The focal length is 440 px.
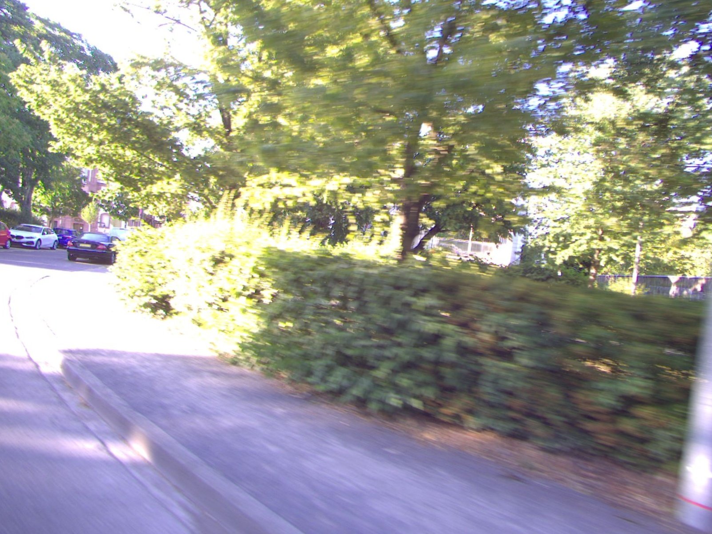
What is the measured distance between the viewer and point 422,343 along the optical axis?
12.2 feet

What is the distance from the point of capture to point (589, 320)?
3208mm

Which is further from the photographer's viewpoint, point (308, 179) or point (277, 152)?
point (308, 179)

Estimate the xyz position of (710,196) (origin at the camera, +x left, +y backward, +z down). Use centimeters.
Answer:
(-561, -661, -108)

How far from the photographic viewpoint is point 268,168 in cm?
421

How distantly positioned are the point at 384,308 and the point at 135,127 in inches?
281

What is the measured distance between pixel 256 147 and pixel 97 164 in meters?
7.01

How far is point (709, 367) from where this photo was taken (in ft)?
9.36

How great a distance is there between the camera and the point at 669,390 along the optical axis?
289 centimetres

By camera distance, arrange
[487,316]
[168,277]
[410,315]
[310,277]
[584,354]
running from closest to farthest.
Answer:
[584,354], [487,316], [410,315], [310,277], [168,277]

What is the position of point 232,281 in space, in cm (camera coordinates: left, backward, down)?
(163, -593, 18)

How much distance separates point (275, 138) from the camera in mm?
3794

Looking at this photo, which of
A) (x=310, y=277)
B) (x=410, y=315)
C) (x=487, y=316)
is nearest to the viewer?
(x=487, y=316)

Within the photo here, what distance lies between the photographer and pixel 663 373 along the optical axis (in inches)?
115

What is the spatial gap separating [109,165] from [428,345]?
8429mm

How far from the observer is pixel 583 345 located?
126 inches

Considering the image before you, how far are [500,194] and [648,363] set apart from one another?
4.00 metres

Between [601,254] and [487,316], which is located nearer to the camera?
[487,316]

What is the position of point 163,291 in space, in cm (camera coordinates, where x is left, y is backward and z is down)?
(309, -730, 39)

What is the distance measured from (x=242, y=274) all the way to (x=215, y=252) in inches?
27.7

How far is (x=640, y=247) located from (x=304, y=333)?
14375 mm

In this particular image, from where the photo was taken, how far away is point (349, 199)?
6161 millimetres

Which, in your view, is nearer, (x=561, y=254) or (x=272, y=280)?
(x=272, y=280)
